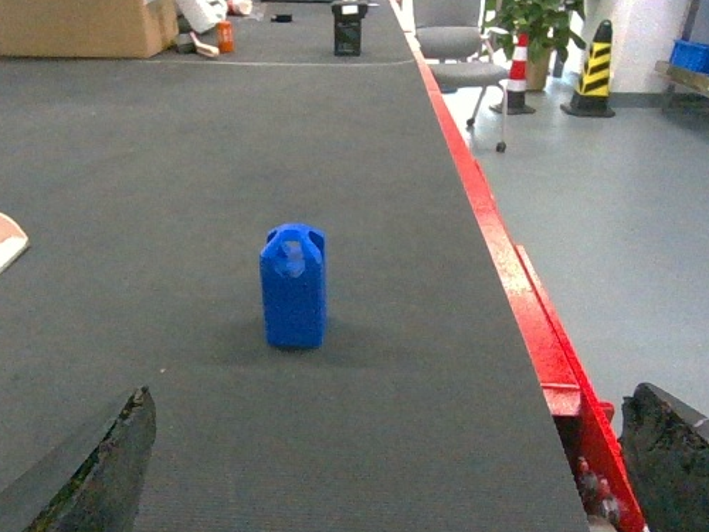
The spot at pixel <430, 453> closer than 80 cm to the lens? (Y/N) Y
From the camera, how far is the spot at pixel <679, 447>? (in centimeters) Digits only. 9
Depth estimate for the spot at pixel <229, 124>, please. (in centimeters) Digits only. 101
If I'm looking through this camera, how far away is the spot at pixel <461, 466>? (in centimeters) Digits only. 36
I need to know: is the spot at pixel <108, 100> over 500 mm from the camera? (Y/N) Y
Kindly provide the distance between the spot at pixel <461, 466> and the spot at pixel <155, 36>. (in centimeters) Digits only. 156
